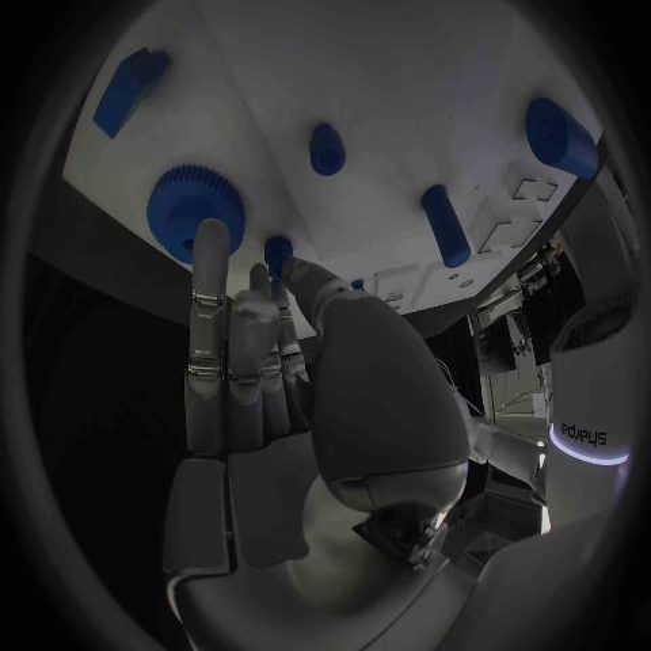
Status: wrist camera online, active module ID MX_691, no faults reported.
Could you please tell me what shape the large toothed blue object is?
It is round, like a disc with teeth around its edge.
Say how far the small blue peg at (278, 252) is from the blue gear at (193, 210).
6.2 cm
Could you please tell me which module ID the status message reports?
The reported module ID is MX_691.
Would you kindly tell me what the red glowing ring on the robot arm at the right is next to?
The glowing ring is actually whitish-violet rather than red, and it is just below the lettering on the arm.
What's the depth to pixel (444, 149)?
6.2 cm
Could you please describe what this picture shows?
A grey robotic hand reaches towards blue parts, including gears and pegs, on a pale work surface, with a robot arm and other equipment at the right.
